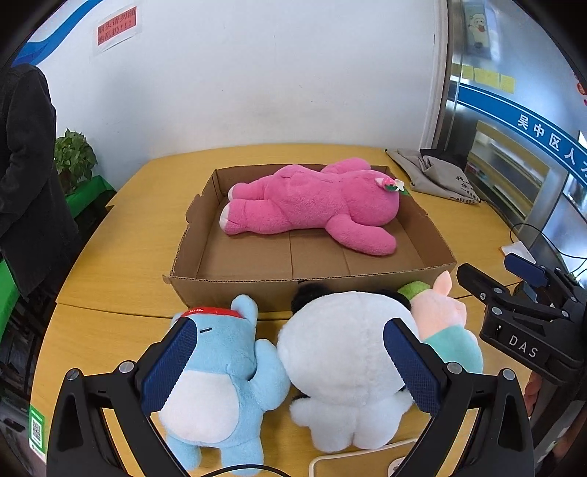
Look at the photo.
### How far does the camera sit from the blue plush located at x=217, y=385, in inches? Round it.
~7 inches.

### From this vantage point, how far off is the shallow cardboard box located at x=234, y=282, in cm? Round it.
~27 centimetres.

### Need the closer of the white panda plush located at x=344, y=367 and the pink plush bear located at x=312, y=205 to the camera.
The white panda plush.

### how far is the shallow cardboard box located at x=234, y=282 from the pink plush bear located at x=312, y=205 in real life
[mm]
~204 millimetres.

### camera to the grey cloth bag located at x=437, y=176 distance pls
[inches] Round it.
~24 inches.

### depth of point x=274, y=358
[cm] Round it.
~23 centimetres.

